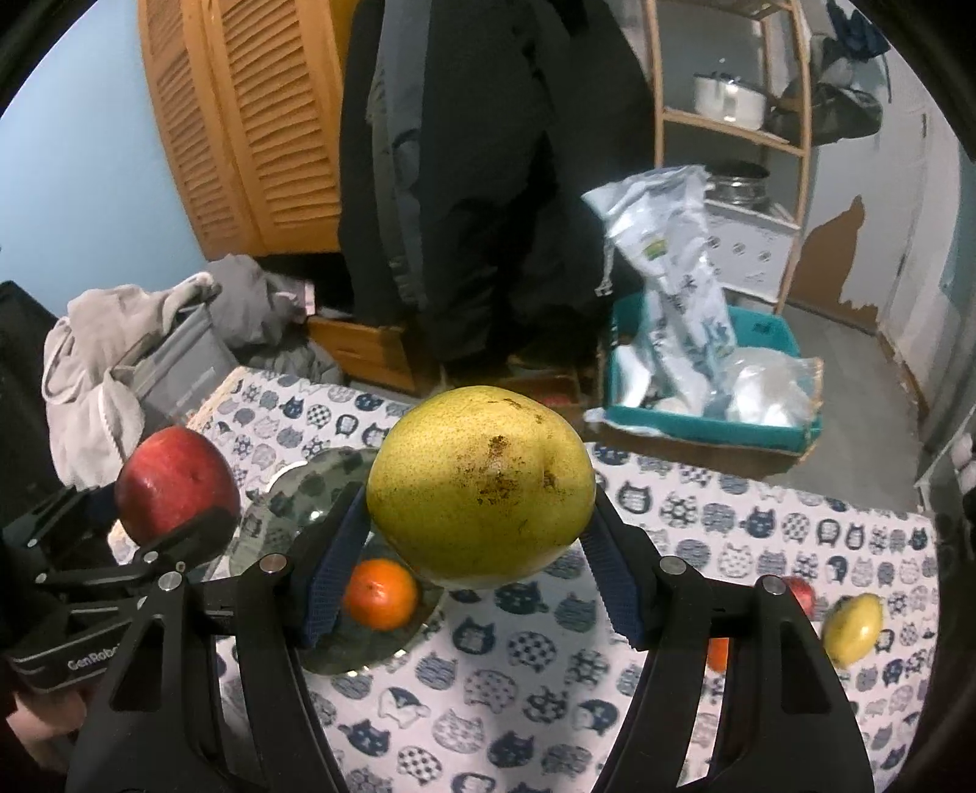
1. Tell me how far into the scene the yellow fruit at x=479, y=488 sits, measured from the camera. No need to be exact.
8 cm
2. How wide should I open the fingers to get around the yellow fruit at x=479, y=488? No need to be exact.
6 cm
